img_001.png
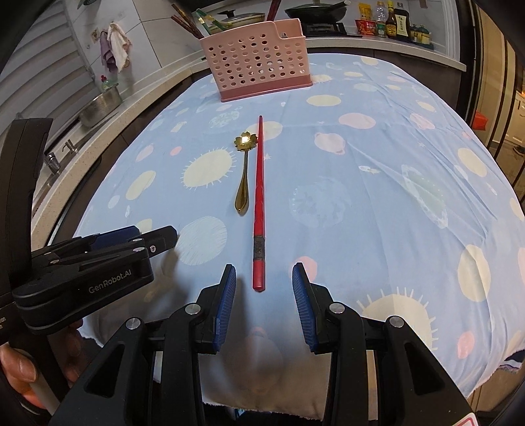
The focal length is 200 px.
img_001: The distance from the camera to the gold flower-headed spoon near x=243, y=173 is 19.8 centimeters.
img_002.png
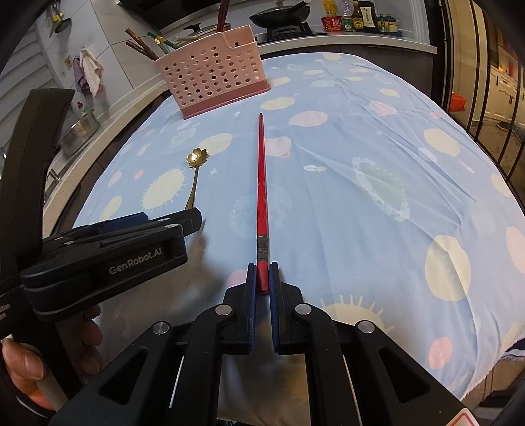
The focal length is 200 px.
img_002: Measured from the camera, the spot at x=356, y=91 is 25.3 centimeters away.
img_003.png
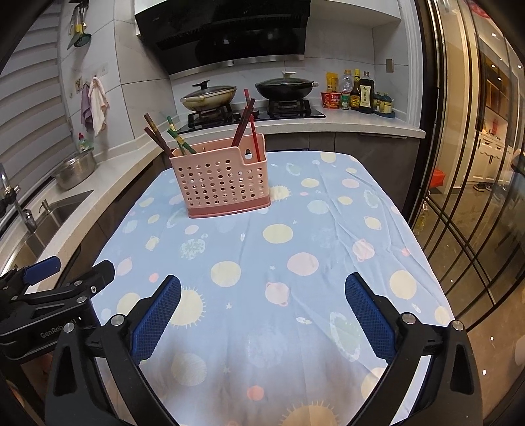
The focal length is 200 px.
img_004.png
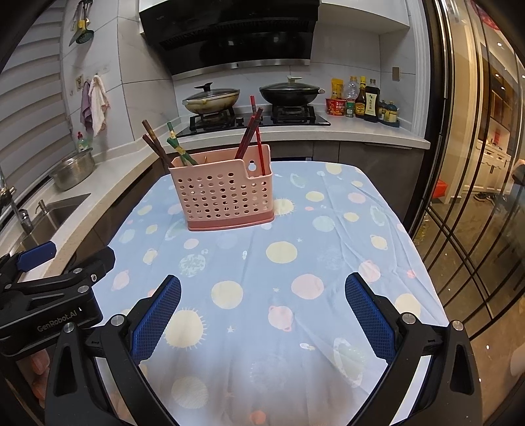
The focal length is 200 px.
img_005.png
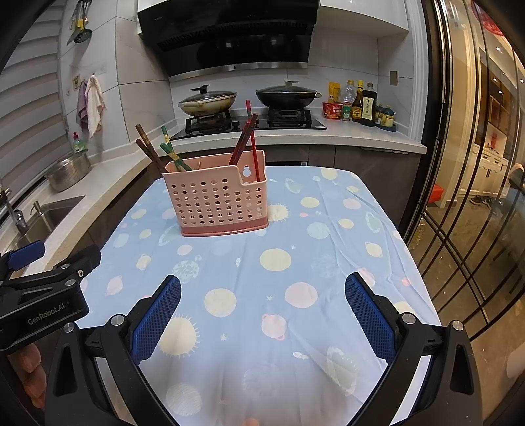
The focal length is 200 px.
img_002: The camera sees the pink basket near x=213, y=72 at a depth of 28.4 centimeters.
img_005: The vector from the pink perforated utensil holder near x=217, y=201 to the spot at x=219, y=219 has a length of 4.4 centimeters.
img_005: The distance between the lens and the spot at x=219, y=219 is 38.7 centimeters.
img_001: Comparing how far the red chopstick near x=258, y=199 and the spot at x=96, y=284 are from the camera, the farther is the red chopstick near x=258, y=199.
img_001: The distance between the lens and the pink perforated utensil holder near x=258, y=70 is 29.5 centimeters.
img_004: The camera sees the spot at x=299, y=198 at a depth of 47.6 centimeters.
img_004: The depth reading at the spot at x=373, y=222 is 39.3 centimeters.
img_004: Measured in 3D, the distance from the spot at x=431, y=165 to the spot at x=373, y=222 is 83.3 centimeters.
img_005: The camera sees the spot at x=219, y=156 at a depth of 36.7 centimeters.
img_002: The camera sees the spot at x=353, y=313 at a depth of 9.6 centimeters.
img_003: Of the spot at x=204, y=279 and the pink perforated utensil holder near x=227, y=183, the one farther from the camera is the pink perforated utensil holder near x=227, y=183.
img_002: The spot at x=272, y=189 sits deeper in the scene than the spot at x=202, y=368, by 12.3 centimeters.
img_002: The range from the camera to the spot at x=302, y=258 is 12.5 centimeters.
